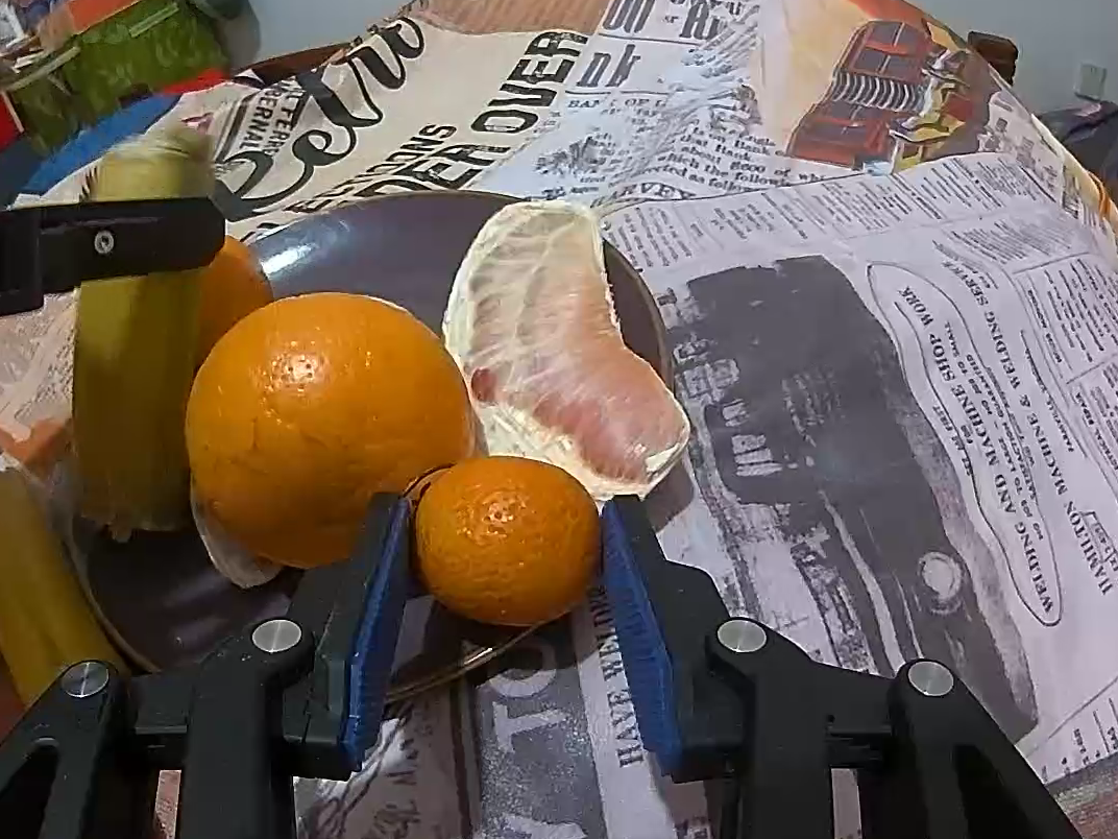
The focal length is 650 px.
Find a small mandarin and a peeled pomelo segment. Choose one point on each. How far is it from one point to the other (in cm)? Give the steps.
Small mandarin: at (508, 540), depth ≈ 10.8 cm
Peeled pomelo segment: at (568, 357), depth ≈ 16.1 cm
Gap in the image plane ≈ 3.5 cm
Depth gap = 16.1 − 10.8 = 5.3 cm
Total distance = √(gap in the image plane² + depth gap²) = √(3.5² + 5.3²) = 6.4 cm
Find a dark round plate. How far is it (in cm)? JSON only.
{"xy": [349, 253], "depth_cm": 23.8}
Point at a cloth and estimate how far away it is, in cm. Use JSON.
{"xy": [933, 346], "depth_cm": 16.7}
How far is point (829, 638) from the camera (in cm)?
11.8
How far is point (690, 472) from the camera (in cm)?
15.7
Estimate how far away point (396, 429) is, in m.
0.12
